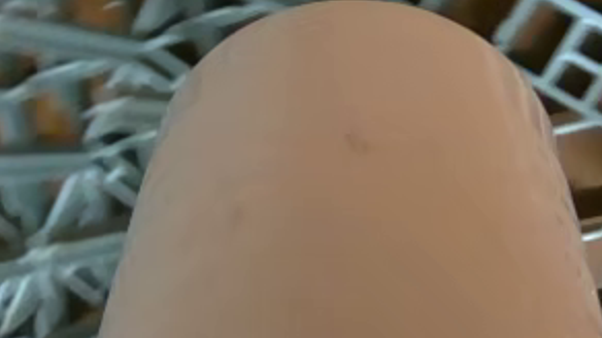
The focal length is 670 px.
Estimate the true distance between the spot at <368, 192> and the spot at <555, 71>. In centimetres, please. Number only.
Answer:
17.5
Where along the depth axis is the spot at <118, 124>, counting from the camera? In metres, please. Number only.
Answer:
0.293
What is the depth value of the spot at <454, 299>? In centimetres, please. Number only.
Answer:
6.7
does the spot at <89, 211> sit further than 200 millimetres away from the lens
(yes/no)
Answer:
yes
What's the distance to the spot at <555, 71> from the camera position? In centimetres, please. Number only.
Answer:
22.7
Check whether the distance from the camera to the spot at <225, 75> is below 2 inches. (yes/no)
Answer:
no
